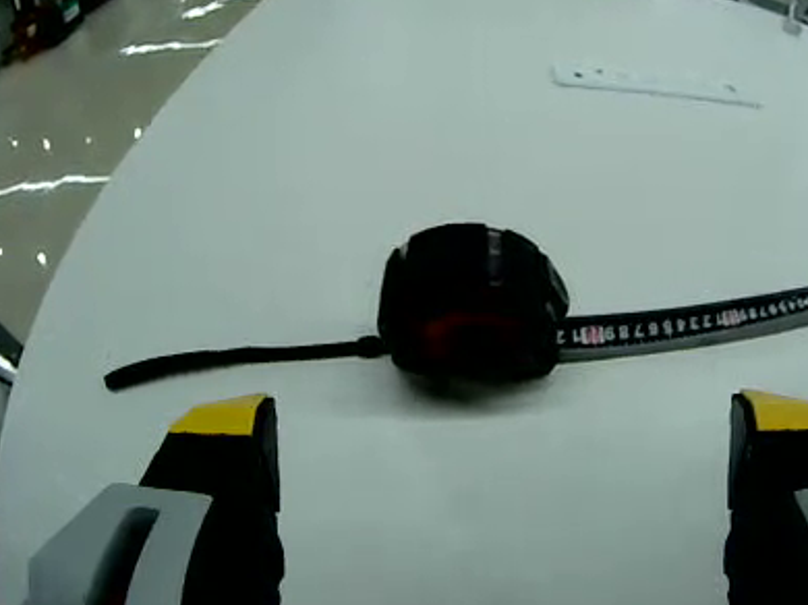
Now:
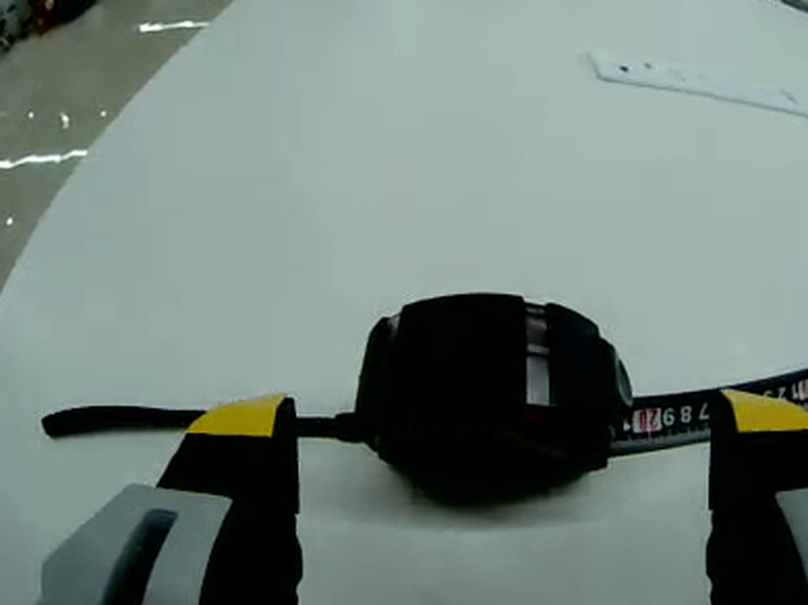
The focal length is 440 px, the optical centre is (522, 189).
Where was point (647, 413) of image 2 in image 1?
[592, 329]
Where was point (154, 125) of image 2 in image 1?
[181, 137]
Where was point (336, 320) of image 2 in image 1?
[354, 273]
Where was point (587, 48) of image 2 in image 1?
[547, 58]
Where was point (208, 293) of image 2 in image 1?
[249, 262]
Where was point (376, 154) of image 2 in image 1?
[375, 152]
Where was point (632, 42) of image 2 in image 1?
[596, 50]
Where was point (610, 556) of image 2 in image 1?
[570, 440]
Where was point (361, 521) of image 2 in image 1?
[378, 417]
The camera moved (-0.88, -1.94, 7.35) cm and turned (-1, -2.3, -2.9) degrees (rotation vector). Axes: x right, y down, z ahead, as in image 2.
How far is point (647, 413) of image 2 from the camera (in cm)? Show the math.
Match in image 1: (592, 329)
Lens distortion: too large to triangulate
Estimated depth ≈ 17.0 cm
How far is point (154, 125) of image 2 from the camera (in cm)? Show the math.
Match in image 1: (181, 137)
Lens distortion: too large to triangulate
Estimated depth ≈ 26.3 cm
